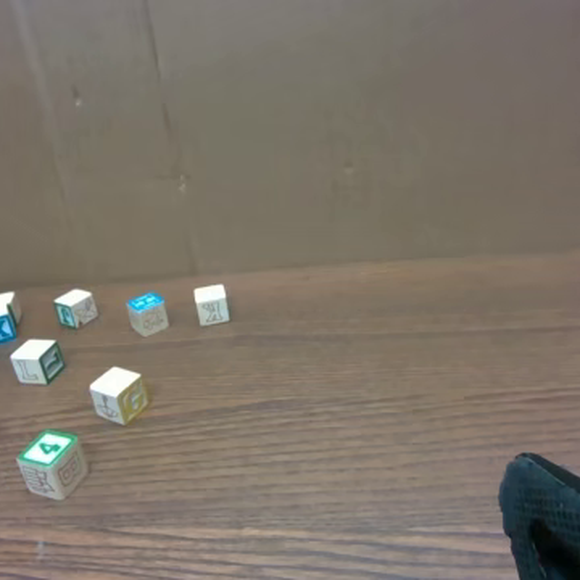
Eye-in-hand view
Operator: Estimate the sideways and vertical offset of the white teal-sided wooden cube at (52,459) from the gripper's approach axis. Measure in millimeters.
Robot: Left 130mm / down 168mm.
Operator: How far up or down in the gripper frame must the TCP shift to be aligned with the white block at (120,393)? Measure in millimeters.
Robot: Down 166mm.
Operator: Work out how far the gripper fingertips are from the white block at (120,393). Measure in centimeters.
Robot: Roughly 31.9cm.
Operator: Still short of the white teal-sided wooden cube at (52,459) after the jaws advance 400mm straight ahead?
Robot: No.
